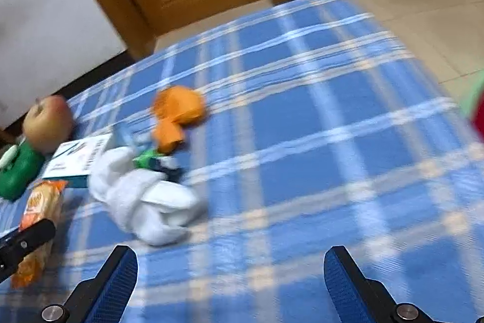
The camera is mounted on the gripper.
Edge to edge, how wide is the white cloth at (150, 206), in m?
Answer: 0.046 m
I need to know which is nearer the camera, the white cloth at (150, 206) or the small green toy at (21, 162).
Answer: The white cloth
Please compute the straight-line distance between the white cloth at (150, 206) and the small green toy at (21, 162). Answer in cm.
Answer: 25.7 cm
